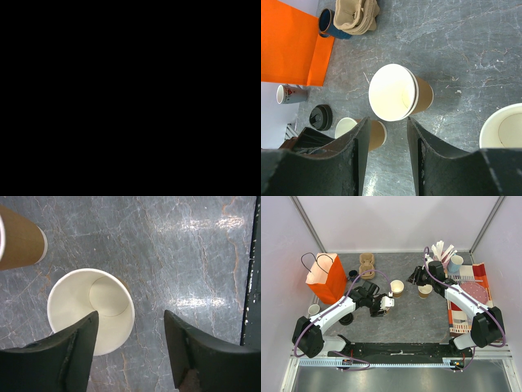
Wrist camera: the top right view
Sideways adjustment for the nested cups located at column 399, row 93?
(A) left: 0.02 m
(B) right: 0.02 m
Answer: B
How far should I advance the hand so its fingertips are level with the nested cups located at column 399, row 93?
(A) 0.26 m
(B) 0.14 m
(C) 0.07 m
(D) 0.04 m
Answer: B
